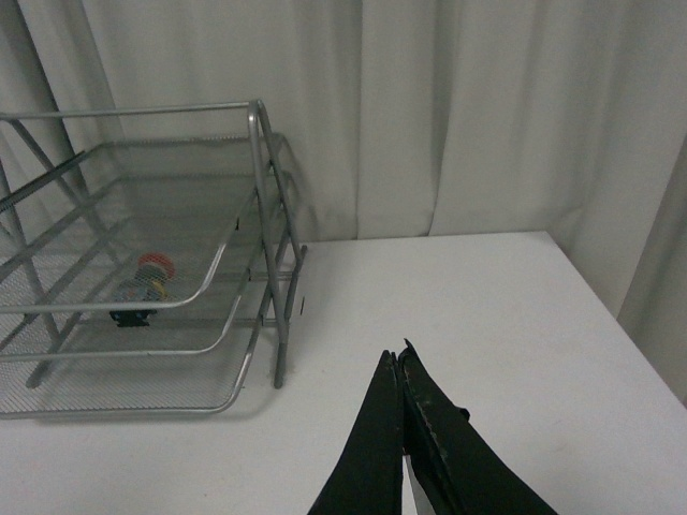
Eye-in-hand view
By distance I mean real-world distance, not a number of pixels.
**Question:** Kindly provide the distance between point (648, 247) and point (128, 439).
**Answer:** 70.2 centimeters.

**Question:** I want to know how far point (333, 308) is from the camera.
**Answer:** 56.9 centimeters.

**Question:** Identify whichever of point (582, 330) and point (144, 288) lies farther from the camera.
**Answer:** Point (582, 330).

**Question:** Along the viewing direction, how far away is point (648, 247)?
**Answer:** 60.4 centimeters.

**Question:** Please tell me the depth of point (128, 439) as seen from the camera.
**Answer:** 41.9 centimeters.

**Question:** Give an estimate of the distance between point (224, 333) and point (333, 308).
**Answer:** 21.1 centimeters.

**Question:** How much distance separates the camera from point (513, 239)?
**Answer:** 68.7 centimeters.

